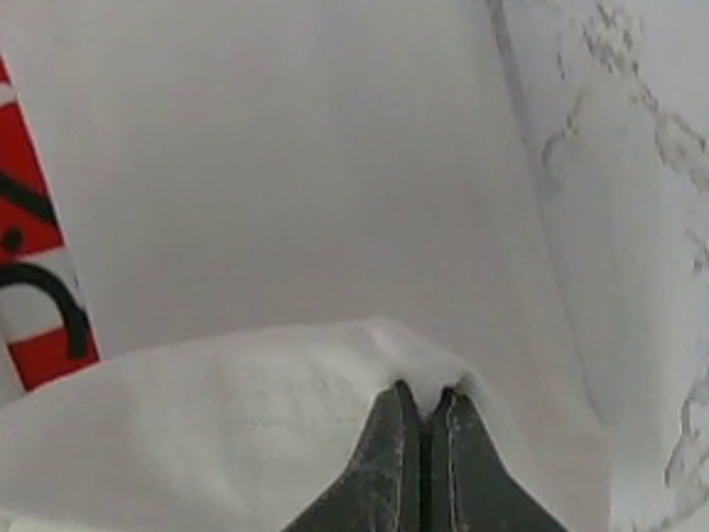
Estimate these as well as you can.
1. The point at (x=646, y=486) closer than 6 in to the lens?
nope
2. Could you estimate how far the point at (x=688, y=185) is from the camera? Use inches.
9.6 in.
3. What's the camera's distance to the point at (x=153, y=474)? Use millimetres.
182 mm.
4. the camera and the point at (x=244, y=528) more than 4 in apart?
yep
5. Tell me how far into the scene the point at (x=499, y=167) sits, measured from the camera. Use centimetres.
25.5 cm from the camera.
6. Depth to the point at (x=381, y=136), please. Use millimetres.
About 262 mm from the camera.
